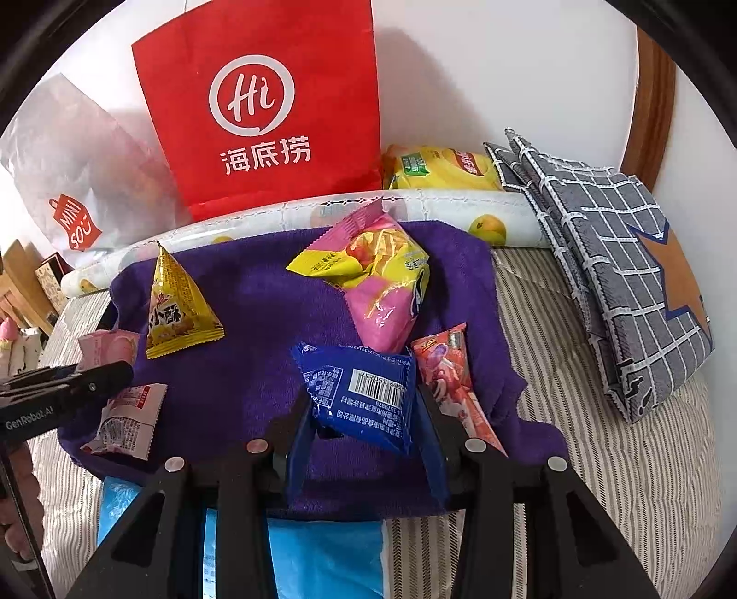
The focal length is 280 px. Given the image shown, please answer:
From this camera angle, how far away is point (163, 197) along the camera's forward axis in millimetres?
262

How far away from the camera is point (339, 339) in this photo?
0.197 metres

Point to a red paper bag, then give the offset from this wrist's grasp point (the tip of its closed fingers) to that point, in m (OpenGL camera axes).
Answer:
(263, 106), offset (-0.090, 0.226, -0.056)

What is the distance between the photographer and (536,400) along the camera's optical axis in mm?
163

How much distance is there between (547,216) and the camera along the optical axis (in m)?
0.218

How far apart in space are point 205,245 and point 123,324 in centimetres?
11.5

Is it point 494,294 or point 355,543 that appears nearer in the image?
point 355,543

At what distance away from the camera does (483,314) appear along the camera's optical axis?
168mm

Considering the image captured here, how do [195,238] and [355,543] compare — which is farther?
[195,238]

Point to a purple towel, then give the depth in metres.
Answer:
[257,304], 0.223 metres

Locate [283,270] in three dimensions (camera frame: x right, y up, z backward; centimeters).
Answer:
(-7.0, 4.4, -24.1)

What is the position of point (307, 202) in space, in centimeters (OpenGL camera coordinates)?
(-5.1, 10.6, -23.4)

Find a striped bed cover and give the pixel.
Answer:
(599,437)

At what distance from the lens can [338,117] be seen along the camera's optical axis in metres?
0.199

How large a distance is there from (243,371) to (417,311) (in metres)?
0.127

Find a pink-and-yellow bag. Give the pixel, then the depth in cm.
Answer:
(382, 286), 15.4 cm

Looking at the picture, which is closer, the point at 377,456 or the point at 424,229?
the point at 377,456

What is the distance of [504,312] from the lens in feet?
0.692

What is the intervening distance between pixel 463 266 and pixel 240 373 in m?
0.180

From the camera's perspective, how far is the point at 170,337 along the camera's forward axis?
18.7 centimetres

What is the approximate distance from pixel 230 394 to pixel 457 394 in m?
0.147

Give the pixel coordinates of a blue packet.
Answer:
[364,396]

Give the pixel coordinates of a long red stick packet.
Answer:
(454, 387)
